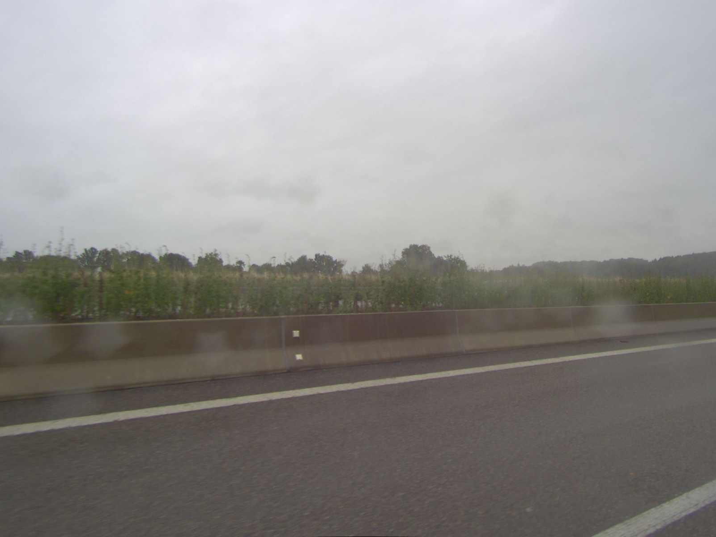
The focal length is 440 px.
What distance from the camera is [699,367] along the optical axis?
694cm

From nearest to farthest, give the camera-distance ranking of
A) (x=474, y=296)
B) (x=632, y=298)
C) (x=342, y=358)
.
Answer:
(x=342, y=358) < (x=474, y=296) < (x=632, y=298)

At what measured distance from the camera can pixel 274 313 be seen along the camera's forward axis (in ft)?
22.8

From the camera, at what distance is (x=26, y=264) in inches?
233

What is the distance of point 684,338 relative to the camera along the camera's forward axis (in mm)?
10171

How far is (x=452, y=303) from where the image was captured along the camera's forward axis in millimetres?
9272

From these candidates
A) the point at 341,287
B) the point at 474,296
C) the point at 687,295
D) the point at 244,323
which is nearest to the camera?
the point at 244,323

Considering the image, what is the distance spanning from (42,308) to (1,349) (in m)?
0.90

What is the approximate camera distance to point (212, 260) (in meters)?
7.71

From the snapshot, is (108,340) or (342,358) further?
(342,358)

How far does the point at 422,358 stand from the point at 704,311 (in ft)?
37.3

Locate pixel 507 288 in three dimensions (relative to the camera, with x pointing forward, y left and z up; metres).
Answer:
(9.81, -3.35, -0.43)

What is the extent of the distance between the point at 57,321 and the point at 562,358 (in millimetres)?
7704

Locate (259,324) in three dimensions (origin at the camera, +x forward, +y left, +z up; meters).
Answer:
(6.61, 1.46, -0.80)

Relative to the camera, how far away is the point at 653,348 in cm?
886

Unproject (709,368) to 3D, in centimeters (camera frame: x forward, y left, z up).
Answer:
(688, -561, -153)

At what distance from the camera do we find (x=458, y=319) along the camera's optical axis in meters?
8.54

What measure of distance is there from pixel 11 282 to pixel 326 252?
4808 millimetres

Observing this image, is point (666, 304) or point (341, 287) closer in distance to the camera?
point (341, 287)

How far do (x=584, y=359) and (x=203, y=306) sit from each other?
6.54m

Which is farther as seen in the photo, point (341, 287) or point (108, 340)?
point (341, 287)

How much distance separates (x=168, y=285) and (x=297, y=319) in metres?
2.10

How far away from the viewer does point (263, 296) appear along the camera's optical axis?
23.2 ft
